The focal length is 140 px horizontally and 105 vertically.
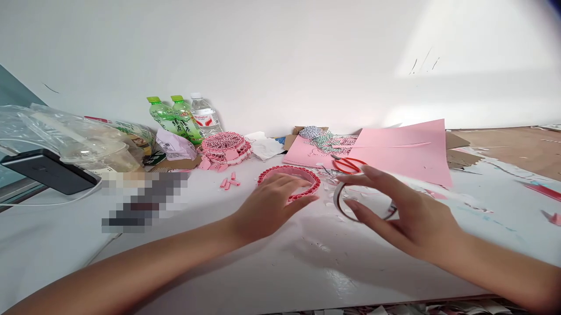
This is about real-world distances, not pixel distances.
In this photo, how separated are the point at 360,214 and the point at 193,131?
55.1cm

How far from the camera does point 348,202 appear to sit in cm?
14.0

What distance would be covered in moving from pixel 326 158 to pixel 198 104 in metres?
0.430

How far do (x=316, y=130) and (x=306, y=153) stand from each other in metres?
0.134

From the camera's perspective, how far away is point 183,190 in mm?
322

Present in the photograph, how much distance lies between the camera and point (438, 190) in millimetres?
163

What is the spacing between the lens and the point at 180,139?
1.227ft

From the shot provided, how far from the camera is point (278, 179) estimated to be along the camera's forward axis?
213 millimetres

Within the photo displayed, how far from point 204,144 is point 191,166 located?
0.305ft

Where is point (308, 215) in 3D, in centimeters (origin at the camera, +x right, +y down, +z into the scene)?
(5.9, 13.5, 25.1)

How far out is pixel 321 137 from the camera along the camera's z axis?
500 mm

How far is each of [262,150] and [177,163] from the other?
0.261m

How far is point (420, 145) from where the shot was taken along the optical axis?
0.400 m

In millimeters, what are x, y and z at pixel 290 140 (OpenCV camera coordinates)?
(53, -88, 506)

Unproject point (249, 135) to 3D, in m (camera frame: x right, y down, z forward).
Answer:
(-0.101, -0.121, 0.542)

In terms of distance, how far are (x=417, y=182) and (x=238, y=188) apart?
302mm

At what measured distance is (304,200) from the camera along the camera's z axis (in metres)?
0.184

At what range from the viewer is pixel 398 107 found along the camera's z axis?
1.737 feet
